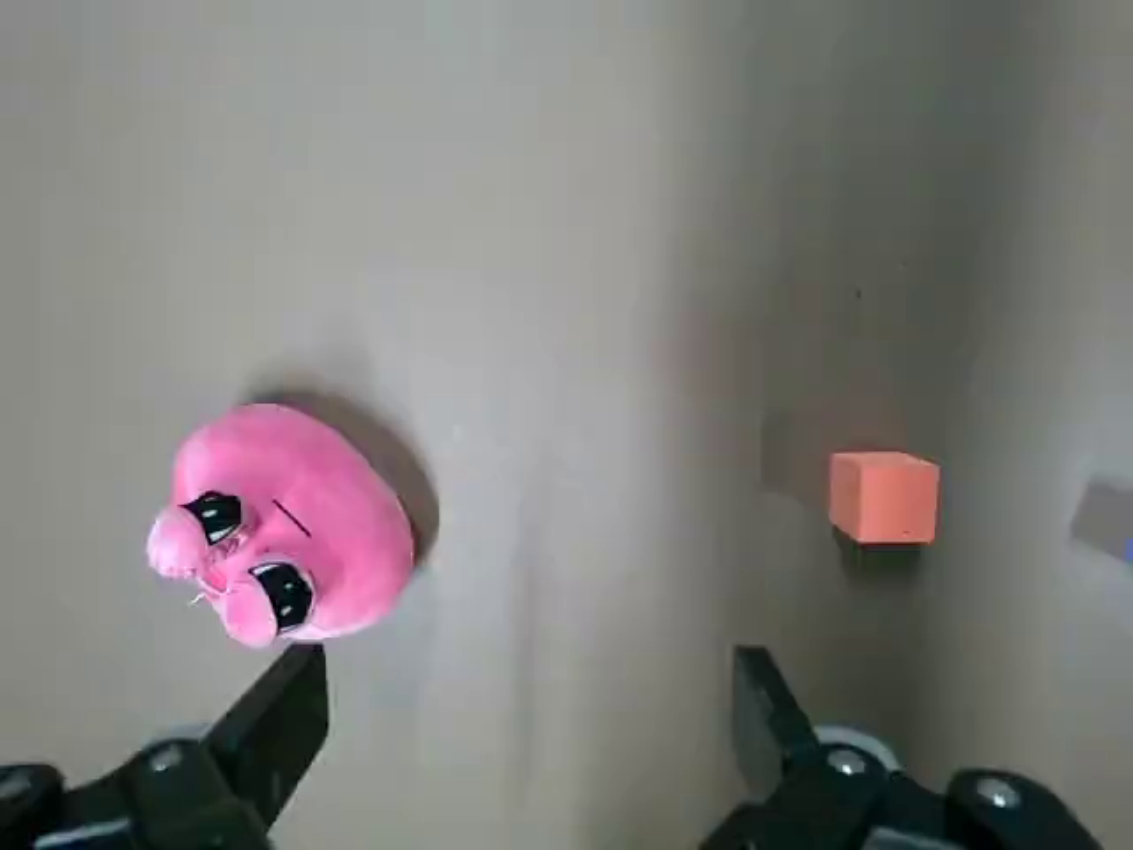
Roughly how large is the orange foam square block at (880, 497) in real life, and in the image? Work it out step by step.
True size ~ 7.9 cm
Edge pixels: (831, 497), (937, 497)
Size in pixels = 937 - 831 = 106 px
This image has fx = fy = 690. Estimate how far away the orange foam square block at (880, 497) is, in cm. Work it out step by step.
Depth = focal length * true size / size in pixels = 690 * 7.9 / 106 = 51.4 cm
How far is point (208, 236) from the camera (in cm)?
55.8
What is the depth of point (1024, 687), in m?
0.618
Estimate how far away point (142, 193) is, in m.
0.554
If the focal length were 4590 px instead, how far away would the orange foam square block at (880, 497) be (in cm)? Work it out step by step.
Depth = focal length * true size / size in pixels = 4590 * 7.9 / 106 = 342.1 cm
